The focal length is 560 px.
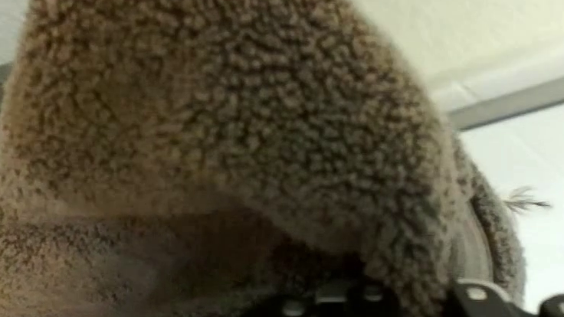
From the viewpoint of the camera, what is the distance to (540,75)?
49.5cm

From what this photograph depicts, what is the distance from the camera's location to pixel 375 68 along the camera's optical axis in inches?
4.78

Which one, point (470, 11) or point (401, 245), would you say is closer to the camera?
point (401, 245)

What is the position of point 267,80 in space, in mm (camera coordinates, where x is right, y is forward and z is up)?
(-3, 123, 17)

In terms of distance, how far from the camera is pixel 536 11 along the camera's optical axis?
1.411 feet

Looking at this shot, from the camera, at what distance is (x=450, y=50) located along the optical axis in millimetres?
467

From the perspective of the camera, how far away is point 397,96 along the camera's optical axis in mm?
122

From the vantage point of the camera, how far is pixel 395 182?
123mm

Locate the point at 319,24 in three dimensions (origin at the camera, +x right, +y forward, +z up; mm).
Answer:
(8, 120, 28)

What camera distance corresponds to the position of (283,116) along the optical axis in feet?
0.41

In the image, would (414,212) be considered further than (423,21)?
No

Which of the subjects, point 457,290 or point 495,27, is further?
point 495,27

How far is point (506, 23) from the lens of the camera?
1.441ft

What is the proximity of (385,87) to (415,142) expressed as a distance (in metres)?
0.01

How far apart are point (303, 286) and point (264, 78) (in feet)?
0.21

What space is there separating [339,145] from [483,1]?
345mm

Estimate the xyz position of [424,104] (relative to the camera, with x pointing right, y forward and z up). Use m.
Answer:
(0.031, 0.123, 0.012)

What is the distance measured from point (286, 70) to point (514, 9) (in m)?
0.36

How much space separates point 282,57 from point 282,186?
0.096 feet

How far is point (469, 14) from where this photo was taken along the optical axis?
433 mm
